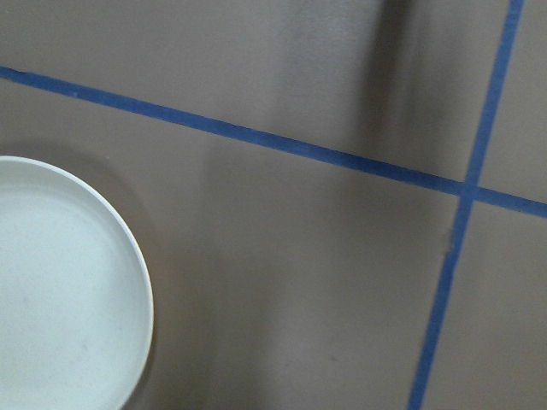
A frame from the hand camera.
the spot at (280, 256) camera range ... 0.28 m
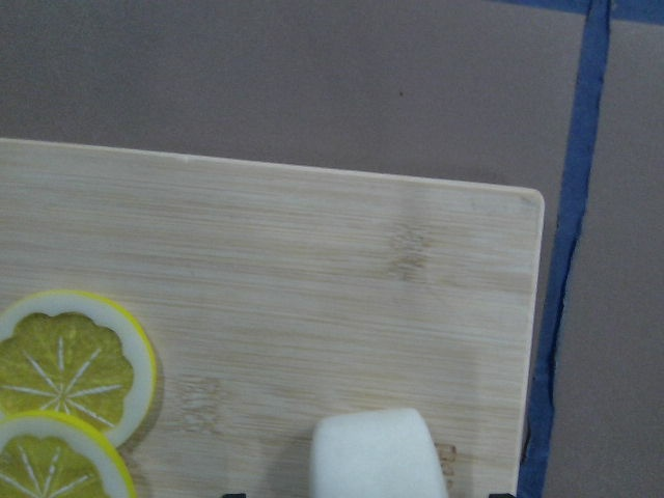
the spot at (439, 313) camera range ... 0.16 m
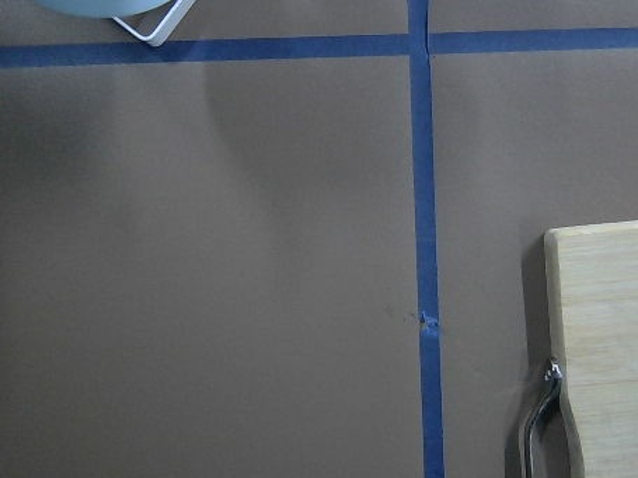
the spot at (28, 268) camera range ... 0.30 m
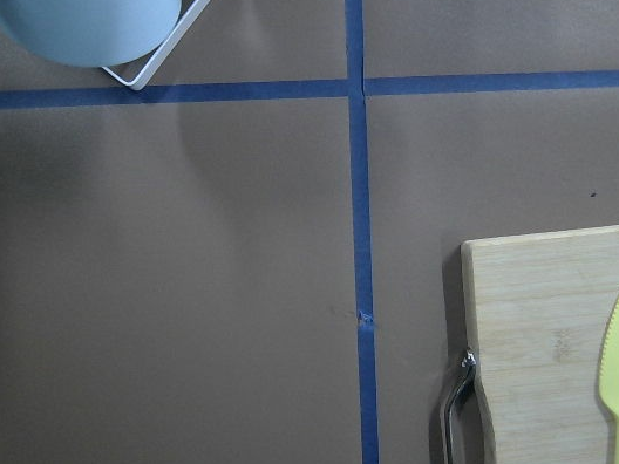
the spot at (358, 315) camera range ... 0.31 m
